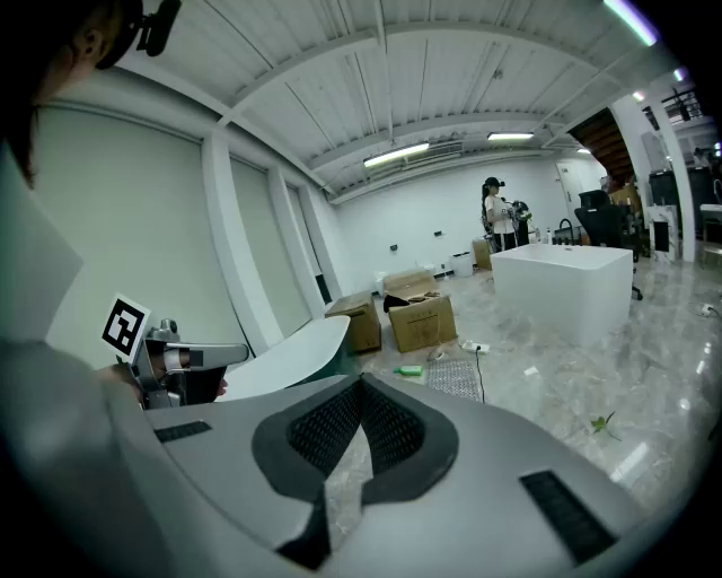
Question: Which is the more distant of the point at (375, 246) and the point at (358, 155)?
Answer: The point at (375, 246).

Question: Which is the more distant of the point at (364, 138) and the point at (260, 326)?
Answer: The point at (364, 138).

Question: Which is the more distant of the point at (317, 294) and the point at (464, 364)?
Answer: The point at (317, 294).

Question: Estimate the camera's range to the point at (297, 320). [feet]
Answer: Around 6.2 ft.

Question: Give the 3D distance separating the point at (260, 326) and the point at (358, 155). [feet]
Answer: Around 10.1 ft.

